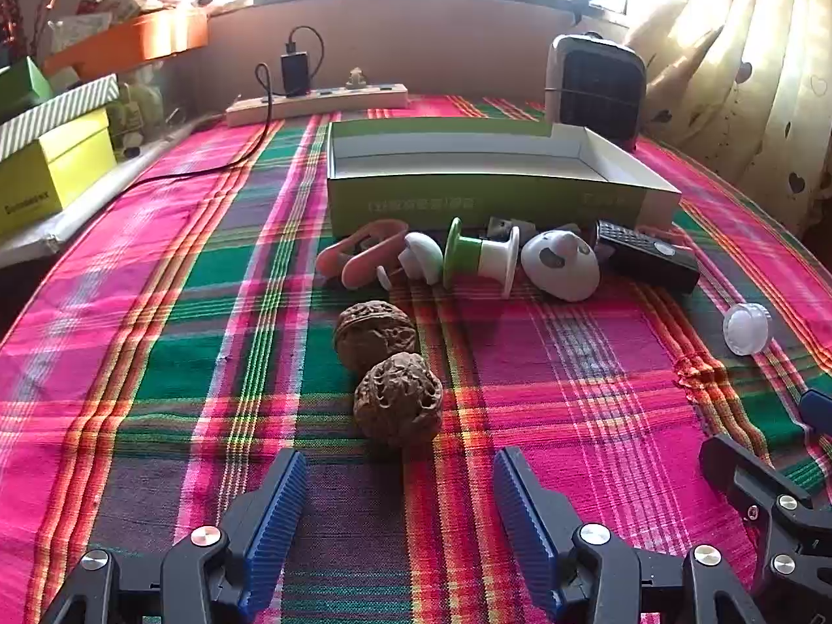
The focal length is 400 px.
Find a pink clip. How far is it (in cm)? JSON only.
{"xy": [354, 259], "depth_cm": 17.9}
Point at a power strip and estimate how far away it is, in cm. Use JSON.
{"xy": [245, 112], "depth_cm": 45.3}
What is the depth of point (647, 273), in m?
0.189
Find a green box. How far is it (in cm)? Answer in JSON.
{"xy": [492, 162], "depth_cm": 31.0}
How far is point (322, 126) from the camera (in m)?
0.410
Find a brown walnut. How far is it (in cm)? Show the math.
Position in the image: (398, 404)
Opposite edges: (396, 446), (400, 352)
Span in the image = √((400 − 396)² + (446 − 352)²) = 94 px
Actual span ≈ 2.9 cm
Depth = focal length × actual span ÷ span in the image = 400 × 2.9 ÷ 94 = 12.3 cm
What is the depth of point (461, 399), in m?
0.145
